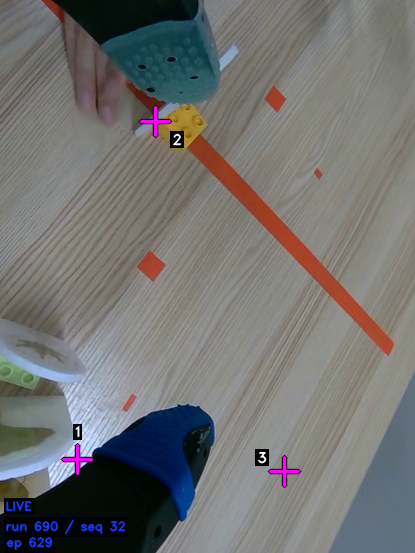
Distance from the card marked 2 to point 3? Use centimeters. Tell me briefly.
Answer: About 38.3 cm.
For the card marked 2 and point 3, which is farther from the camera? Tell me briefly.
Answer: point 3
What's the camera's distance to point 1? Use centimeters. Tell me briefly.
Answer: About 30.7 cm.
